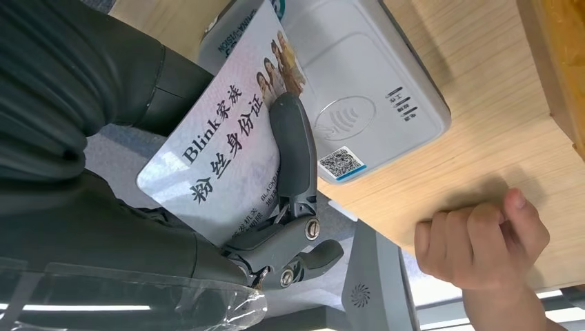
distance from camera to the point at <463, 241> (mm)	269
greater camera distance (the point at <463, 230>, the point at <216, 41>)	point at <463, 230>
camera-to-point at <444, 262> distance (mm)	286
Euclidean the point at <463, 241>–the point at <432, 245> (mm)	31
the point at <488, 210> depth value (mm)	259
